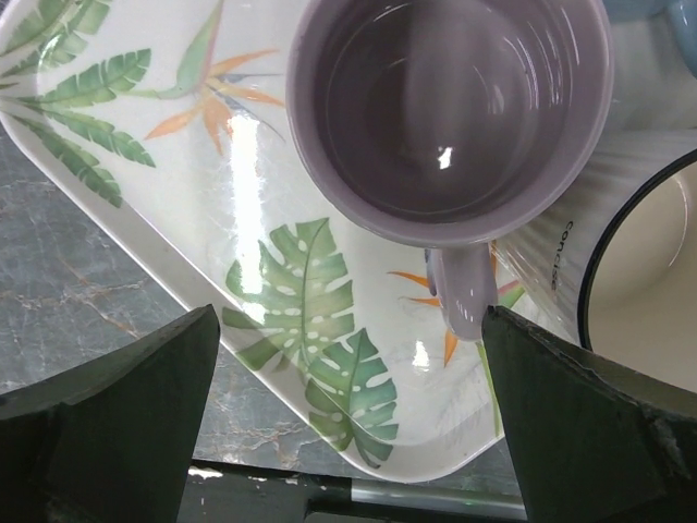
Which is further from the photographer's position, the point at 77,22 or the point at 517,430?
the point at 77,22

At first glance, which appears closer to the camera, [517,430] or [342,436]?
[517,430]

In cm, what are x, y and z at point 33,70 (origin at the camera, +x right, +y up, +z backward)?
(-15.3, 9.3, -22.9)

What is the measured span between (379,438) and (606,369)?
0.188 meters

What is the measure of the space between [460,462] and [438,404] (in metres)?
0.030

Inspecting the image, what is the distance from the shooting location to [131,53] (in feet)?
0.732

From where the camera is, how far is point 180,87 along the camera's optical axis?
8.82 inches

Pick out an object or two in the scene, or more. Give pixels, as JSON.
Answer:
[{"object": "lilac cup", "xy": [444, 104]}]

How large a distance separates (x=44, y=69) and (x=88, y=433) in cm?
22.2

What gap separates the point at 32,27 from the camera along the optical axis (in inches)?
8.62

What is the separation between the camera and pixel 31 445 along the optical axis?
2.54 inches

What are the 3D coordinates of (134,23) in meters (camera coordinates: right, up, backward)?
(-0.100, 0.111, -0.220)

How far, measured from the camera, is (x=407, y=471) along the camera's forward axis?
9.80 inches

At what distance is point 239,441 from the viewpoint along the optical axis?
27.4 cm

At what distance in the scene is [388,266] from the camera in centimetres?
23.3

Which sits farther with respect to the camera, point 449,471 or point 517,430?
point 449,471

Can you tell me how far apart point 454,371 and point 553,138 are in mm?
138

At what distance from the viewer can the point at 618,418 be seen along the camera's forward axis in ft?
0.241
